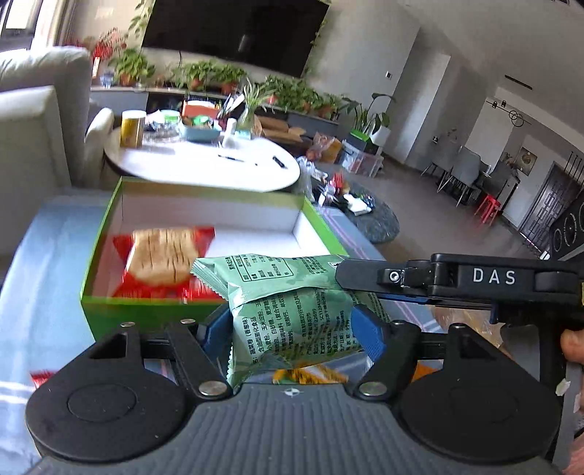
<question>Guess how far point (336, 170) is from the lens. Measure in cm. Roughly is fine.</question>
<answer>I'd estimate 263 cm.</answer>
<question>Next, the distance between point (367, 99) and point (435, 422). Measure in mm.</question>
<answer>approx 3564 mm</answer>
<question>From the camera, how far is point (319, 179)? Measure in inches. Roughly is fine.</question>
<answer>Maybe 47 in.</answer>
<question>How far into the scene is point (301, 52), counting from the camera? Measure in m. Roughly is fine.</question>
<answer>It's about 2.22 m away.</answer>
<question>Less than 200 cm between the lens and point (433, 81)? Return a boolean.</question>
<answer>false</answer>
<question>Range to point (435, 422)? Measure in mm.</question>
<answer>45 mm from the camera.</answer>
